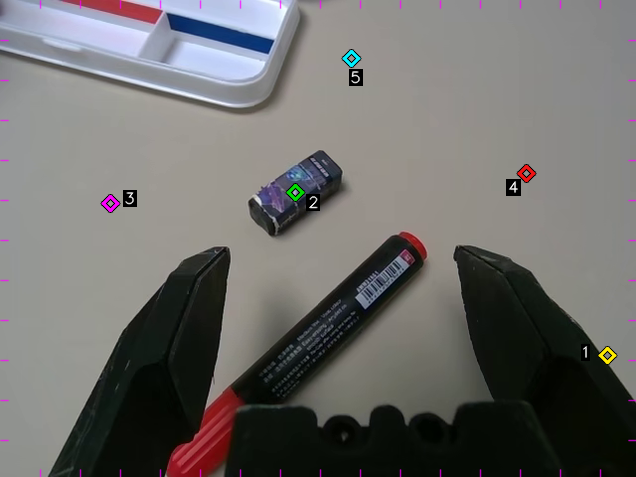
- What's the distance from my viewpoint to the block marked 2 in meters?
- 0.173 meters
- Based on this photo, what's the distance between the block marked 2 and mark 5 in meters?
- 0.096 meters
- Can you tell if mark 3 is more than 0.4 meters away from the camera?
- no
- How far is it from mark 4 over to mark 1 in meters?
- 0.089 meters
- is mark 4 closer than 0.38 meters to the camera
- yes
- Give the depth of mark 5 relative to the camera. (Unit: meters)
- 0.217 meters
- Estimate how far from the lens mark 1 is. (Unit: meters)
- 0.162 meters
